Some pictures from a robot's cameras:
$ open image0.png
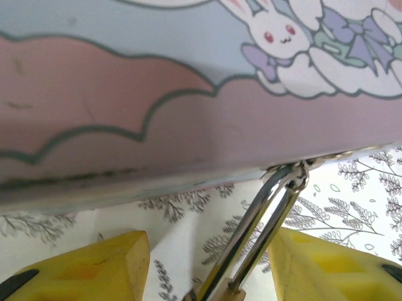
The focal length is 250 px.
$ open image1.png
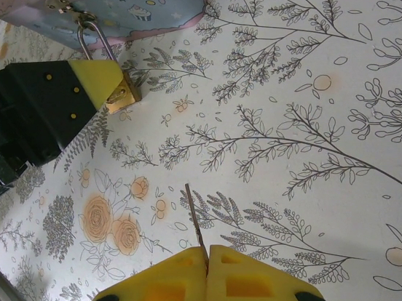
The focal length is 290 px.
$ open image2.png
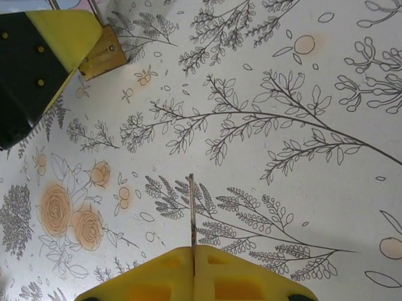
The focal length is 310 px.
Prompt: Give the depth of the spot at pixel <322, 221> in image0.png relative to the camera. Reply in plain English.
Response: The spot at pixel <322, 221> in image0.png lies at roughly 129 millimeters from the camera.

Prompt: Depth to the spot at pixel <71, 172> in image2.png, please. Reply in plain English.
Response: Looking through the camera, the spot at pixel <71, 172> in image2.png is about 219 millimeters away.

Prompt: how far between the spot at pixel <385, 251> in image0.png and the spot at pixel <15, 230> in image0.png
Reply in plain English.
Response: Between the spot at pixel <385, 251> in image0.png and the spot at pixel <15, 230> in image0.png, the distance is 180 millimeters.

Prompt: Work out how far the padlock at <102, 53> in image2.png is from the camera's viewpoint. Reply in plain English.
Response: The padlock at <102, 53> in image2.png is at a depth of 182 millimeters.

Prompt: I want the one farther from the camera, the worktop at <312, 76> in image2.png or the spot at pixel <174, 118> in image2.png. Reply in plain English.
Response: Depth comparison of the worktop at <312, 76> in image2.png and the spot at pixel <174, 118> in image2.png: the farther is the spot at pixel <174, 118> in image2.png.

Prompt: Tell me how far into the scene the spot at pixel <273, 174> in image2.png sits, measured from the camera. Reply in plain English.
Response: The estimated depth of the spot at pixel <273, 174> in image2.png from the camera is 140 millimeters.

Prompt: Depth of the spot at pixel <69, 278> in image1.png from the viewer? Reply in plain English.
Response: The image puts the spot at pixel <69, 278> in image1.png at a depth of 253 millimeters.

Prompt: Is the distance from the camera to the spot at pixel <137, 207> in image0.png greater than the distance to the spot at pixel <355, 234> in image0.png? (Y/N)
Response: N.

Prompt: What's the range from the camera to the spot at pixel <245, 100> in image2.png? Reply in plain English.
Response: The spot at pixel <245, 100> in image2.png is at a depth of 150 millimeters.

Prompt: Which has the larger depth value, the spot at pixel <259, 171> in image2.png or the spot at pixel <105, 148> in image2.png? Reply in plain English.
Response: Of the spot at pixel <259, 171> in image2.png and the spot at pixel <105, 148> in image2.png, the one sitting further away is the spot at pixel <105, 148> in image2.png.

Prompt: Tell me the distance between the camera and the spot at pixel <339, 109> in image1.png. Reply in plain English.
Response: The spot at pixel <339, 109> in image1.png is at a depth of 144 millimeters.

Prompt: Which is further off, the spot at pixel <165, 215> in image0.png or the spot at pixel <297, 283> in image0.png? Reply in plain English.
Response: Comparing the spot at pixel <165, 215> in image0.png with the spot at pixel <297, 283> in image0.png, the object at greater depth is the spot at pixel <165, 215> in image0.png.

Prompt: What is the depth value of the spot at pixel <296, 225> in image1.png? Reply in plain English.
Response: The camera is separated from the spot at pixel <296, 225> in image1.png by 147 millimeters.

